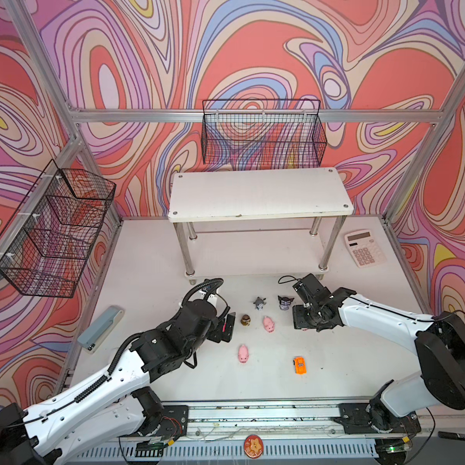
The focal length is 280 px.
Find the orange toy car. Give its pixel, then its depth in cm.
(298, 362), 82.3 cm
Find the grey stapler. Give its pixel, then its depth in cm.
(103, 326), 87.0 cm
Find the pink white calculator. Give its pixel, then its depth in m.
(364, 249), 1.098 m
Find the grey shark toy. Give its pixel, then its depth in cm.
(259, 303), 93.6 cm
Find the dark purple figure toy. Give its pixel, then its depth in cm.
(284, 302), 92.0 cm
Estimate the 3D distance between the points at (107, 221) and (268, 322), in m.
0.803
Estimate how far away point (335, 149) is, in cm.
104.1
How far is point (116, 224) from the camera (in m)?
1.259
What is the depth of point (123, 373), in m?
0.490
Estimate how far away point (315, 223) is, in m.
1.046
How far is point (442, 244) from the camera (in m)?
0.937
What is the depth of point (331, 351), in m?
0.874
